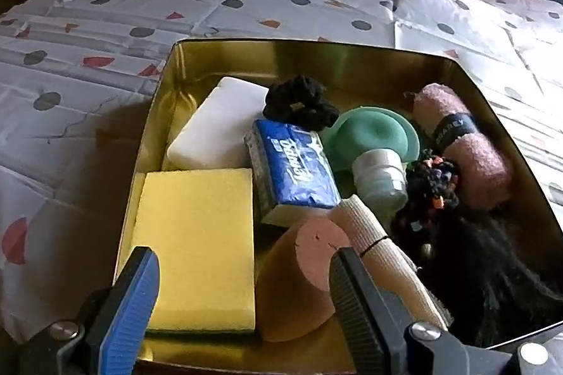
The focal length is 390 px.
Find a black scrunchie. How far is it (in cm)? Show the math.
Position in the image: (300, 102)
Endpoints: (268, 92), (339, 113)
Apparent size = √((339 - 268)² + (113 - 92)²) = 74 px
Actual size ≈ 5.6 cm
Depth = focal length × actual size / apparent size = 390 × 5.6 / 74 = 29.5 cm
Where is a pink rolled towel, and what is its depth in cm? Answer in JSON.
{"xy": [468, 146], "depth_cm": 26.6}
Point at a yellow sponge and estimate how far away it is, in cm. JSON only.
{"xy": [199, 247], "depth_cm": 20.3}
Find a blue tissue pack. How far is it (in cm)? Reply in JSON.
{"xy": [294, 168], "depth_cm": 24.3}
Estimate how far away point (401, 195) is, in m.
0.24
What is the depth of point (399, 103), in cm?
36.1
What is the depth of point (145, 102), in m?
0.35
